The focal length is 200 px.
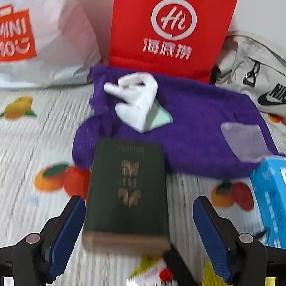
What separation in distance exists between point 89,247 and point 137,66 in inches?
13.73

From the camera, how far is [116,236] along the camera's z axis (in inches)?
6.03

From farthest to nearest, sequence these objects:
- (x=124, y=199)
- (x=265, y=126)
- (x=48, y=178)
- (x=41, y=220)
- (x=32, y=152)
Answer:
(x=265, y=126) > (x=32, y=152) > (x=48, y=178) > (x=41, y=220) > (x=124, y=199)

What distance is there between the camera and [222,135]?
35.2cm

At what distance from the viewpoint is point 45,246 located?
61 millimetres

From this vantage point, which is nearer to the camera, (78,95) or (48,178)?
(48,178)

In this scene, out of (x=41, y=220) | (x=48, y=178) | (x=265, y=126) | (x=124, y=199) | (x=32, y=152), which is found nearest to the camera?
(x=124, y=199)

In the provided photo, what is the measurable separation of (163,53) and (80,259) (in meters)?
0.376

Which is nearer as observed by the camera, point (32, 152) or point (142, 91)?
point (32, 152)

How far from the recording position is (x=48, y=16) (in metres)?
0.224

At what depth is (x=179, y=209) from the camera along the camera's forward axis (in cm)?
24.8

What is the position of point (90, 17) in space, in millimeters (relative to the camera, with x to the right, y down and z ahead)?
(-123, -301, 392)

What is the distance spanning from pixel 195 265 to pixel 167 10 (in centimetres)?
40.1

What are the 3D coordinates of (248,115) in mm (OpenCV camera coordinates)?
(228, -59, 381)

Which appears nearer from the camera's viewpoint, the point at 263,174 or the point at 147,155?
the point at 147,155

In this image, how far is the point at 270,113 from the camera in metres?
0.470

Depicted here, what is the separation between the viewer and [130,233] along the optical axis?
158mm

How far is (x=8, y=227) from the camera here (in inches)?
7.12

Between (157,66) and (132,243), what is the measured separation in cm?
34.2

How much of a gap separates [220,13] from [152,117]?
246mm

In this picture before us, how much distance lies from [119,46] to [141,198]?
0.307 m

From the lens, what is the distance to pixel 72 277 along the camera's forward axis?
16.7 centimetres

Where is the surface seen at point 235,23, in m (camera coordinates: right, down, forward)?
(0.246, -0.321, 0.417)
